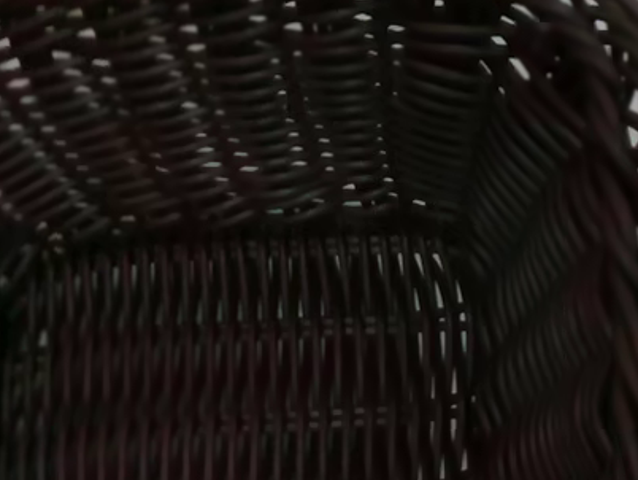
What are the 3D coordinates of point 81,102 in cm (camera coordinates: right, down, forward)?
(-6.5, -3.8, 26.8)

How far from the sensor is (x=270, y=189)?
31.8 cm

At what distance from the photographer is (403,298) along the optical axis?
0.327m

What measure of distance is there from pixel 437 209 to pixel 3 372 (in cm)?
15.0

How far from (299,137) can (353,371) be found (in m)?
0.080

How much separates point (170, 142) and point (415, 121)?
0.073 meters

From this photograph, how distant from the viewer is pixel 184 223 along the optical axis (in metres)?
0.327

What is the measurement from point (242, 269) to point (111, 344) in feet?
0.158

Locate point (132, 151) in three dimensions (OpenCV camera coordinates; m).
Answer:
(-0.056, -0.027, 0.292)

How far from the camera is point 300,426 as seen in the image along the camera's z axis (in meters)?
0.311

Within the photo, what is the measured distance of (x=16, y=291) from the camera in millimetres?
328

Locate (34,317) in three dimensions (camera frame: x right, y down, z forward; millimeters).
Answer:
(-93, 25, 325)

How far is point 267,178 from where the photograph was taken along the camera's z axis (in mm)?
313

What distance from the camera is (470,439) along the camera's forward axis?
0.311 m

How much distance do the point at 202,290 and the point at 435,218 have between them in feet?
0.270

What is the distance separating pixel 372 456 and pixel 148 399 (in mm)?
74

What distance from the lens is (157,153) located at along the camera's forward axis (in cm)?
29.4

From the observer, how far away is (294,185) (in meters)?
0.317
